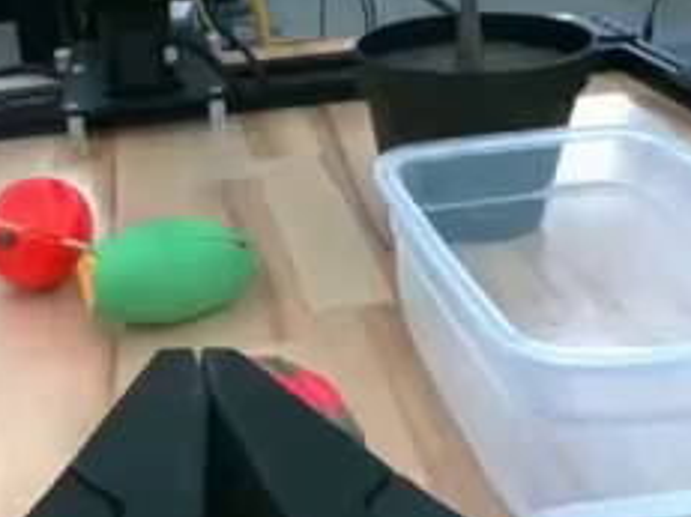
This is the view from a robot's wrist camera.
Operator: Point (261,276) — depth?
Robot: approx. 0.507 m
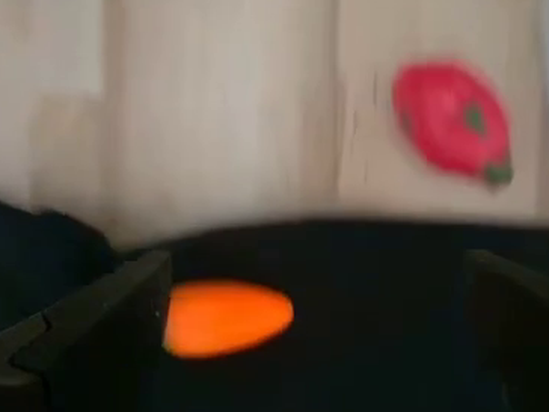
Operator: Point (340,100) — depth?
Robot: approx. 0.273 m
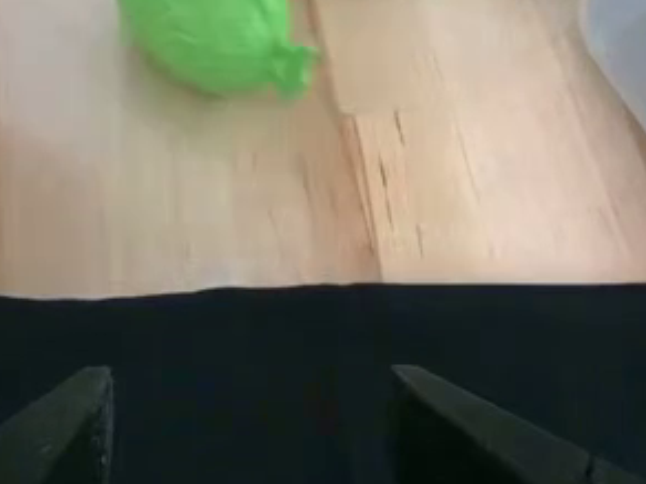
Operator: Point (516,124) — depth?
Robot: approx. 0.289 m
